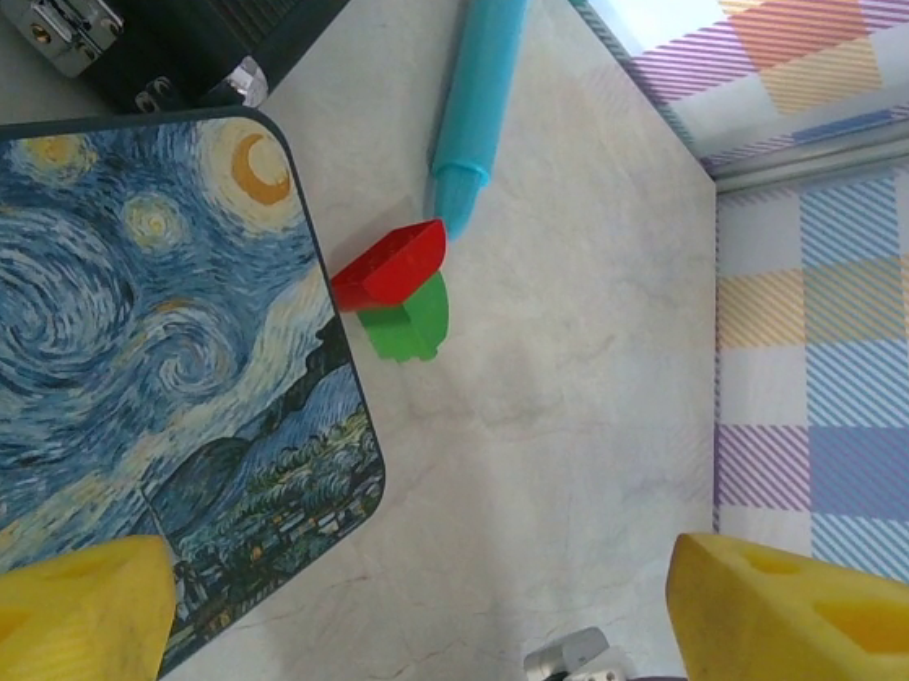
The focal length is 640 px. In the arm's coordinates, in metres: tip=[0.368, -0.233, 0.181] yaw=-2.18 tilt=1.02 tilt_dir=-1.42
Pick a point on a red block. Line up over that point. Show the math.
Red block: pixel (384, 277)
Spot straight below the gripper: (139, 523)
Offset right in the picture: about 0.121 m
Offset up in the picture: about 0.088 m
Picture right, in the arm's axes = (cos(yaw), sin(yaw)) = (cos(-2.18), sin(-2.18)) = (-0.572, -0.820)
Picture up, in the arm's axes = (-sin(yaw), cos(yaw)) = (0.820, -0.572)
Move = offset right * picture right + offset up * picture up = 0.121 * (-0.572, -0.820) + 0.088 * (0.820, -0.572) = (0.003, -0.150) m
Target = tip + move = (0.368, -0.233) + (0.003, -0.150) = (0.371, -0.383) m
Length of the move = sqrt(0.003^2 + (-0.150)^2) = 0.150 m
Lined up to begin with (within 0.02 m)? 0.150 >= 0.02, so no
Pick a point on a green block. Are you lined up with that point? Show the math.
Green block: pixel (410, 330)
Spot straight below the gripper: (139, 523)
Offset right in the picture: about 0.142 m
Offset up in the picture: about 0.069 m
Picture right, in the arm's axes = (cos(yaw), sin(yaw)) = (cos(-2.18), sin(-2.18)) = (-0.572, -0.820)
Picture up, in the arm's axes = (-sin(yaw), cos(yaw)) = (0.820, -0.572)
Move = offset right * picture right + offset up * picture up = 0.142 * (-0.572, -0.820) + 0.069 * (0.820, -0.572) = (-0.025, -0.156) m
Target = tip + move = (0.368, -0.233) + (-0.025, -0.156) = (0.343, -0.389) m
Length of the move = sqrt((-0.025)^2 + (-0.156)^2) = 0.158 m
Lined up (within 0.02 m)? 0.158 >= 0.02, so no
